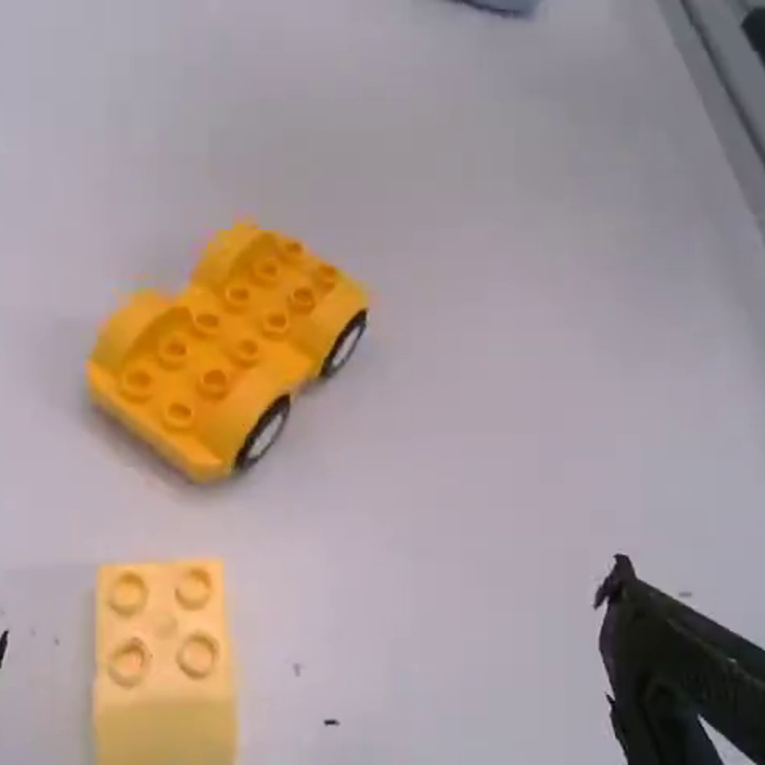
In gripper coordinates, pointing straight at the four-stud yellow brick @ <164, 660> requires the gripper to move down.
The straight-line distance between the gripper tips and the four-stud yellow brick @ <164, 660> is 6.6 cm.
